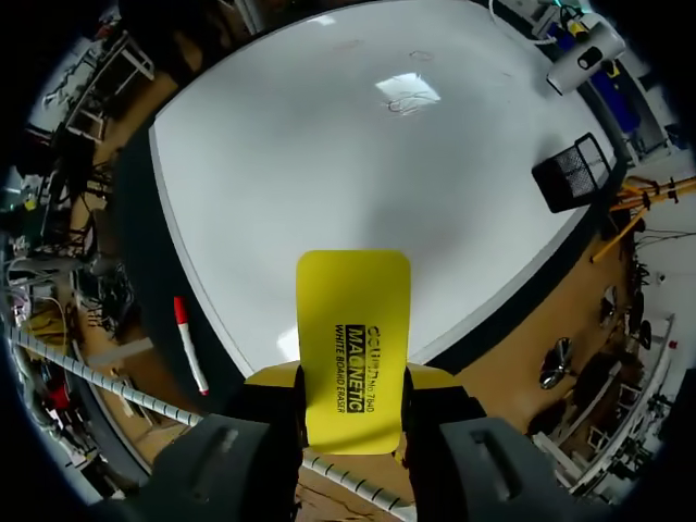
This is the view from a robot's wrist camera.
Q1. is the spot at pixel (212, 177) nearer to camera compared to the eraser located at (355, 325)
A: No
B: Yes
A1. A

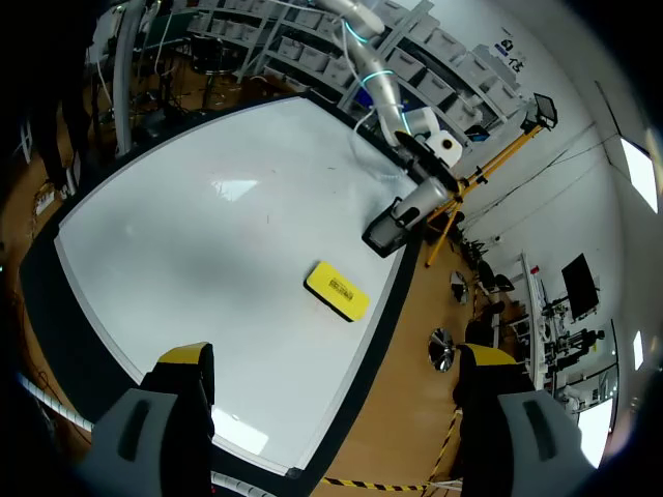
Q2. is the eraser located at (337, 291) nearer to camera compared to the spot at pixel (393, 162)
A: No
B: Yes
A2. B

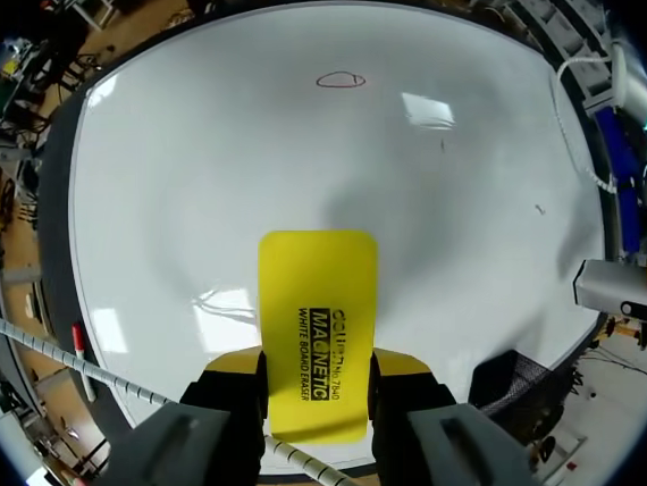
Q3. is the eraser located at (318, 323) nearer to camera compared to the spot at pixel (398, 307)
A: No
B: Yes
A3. B

